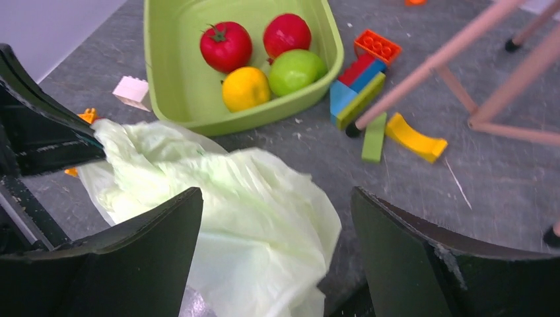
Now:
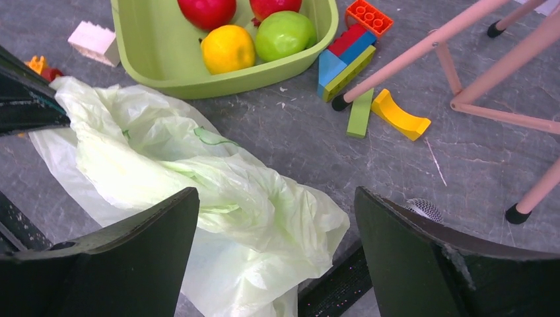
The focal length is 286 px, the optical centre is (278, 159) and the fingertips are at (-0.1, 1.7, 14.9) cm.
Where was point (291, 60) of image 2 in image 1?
[301, 93]
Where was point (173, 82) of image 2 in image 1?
[198, 121]
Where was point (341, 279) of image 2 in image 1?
[360, 303]
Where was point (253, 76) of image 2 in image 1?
[268, 111]
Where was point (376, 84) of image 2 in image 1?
[386, 109]
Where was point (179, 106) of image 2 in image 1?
[193, 137]
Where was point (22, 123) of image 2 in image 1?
[71, 160]
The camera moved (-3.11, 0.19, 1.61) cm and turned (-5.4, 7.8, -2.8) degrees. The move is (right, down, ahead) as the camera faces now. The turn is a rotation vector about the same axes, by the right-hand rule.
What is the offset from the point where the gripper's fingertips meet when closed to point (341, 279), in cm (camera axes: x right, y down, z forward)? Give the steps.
In image 1: (360, 303)
Lens distortion: small
With the camera's turn undone = (360, 303) rotated by (5.4, -7.8, 2.8) degrees = (311, 270)
Shift in x = 311 - 341 = -30 px
Pixels from centre = 311 - 278 = 33 px
Depth = (focal length * move right - pixels from centre * move ahead) / shift = (286 * (-3.11) - 33 * 1.61) / (-30) = (-889.46 - 53.13) / (-30) = -942.59 / (-30) = 31.4 cm
Right of the camera = (x - centre x) * depth / focal length = (341 - 278) * 31.4 / 286 = 6.9 cm
Down from the camera = (y - centre y) * depth / focal length = (279 - 159) * 31.4 / 286 = 13.2 cm
Offset = (right, down, depth) - fingertips = (6.9, 13.2, 31.4) - (-0.1, 1.7, 14.9) = (7.0, 11.5, 16.5) cm
Would closing now pinch that exact spot? no
